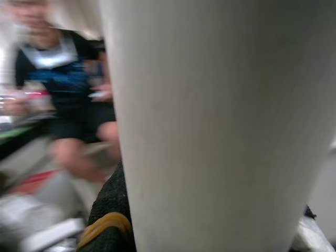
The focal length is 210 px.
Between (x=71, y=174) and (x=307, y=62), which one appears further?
(x=71, y=174)

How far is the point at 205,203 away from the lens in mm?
49

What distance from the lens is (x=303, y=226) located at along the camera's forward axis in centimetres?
6.1

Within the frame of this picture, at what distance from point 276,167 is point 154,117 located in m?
0.028

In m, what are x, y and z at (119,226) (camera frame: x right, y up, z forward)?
(-0.013, -0.028, 0.059)

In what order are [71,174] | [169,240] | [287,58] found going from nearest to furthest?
[287,58] < [169,240] < [71,174]

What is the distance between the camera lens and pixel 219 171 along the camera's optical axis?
0.149 feet

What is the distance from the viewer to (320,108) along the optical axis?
0.141ft

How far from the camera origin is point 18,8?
847 mm

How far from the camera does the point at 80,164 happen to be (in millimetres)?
874

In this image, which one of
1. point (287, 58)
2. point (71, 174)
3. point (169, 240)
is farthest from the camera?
point (71, 174)

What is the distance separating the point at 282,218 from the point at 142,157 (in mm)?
38

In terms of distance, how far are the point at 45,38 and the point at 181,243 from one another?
3.678 feet

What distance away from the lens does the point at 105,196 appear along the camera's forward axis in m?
0.064

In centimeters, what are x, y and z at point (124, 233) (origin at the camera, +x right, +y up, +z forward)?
(-1.2, -3.1, 5.9)

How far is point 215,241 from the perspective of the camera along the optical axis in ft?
0.181

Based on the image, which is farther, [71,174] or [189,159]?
[71,174]

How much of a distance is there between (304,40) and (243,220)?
40mm

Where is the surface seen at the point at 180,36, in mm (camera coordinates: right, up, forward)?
(2, 16, 39)

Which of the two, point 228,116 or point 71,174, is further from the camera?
point 71,174

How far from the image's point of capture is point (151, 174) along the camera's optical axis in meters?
0.052

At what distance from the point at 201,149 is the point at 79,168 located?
0.924m

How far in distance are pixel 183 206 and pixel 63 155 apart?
93.6 cm
